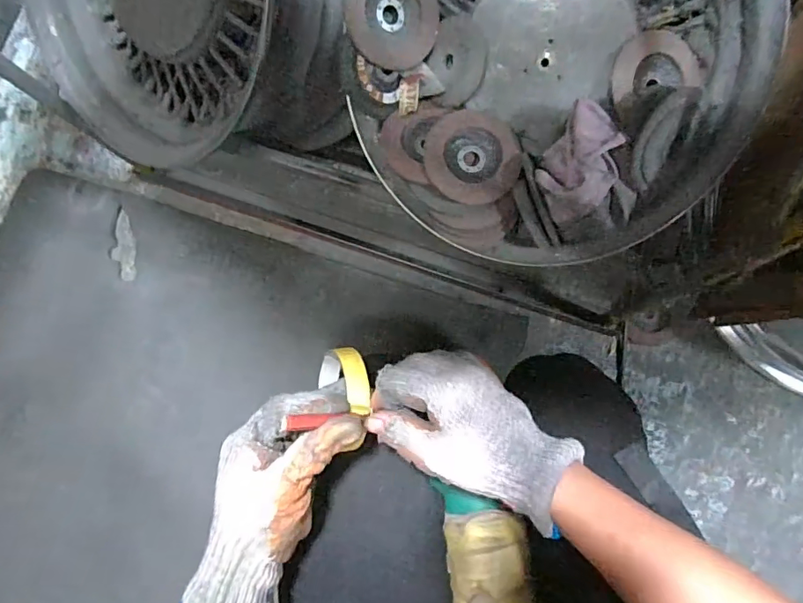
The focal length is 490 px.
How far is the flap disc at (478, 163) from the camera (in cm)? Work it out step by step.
Endpoints: (423, 157), (521, 157)
Actual size ≈ 10.0 cm
Apparent size = 521 − 423 = 98 px
Distance = focal length × actual size ÷ apparent size = 490 × 10.0 ÷ 98 = 50.0 cm
